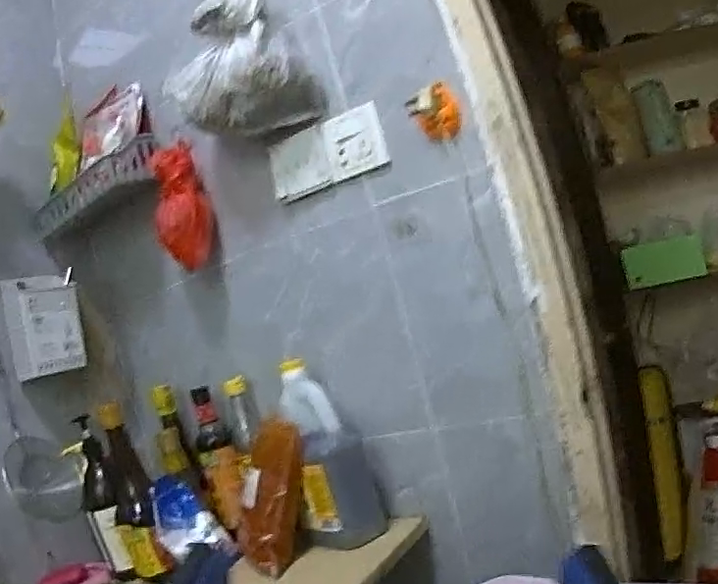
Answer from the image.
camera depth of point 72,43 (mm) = 1048
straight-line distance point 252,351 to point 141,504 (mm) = 279
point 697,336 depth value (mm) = 1716
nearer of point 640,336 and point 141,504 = point 141,504
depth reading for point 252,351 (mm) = 893
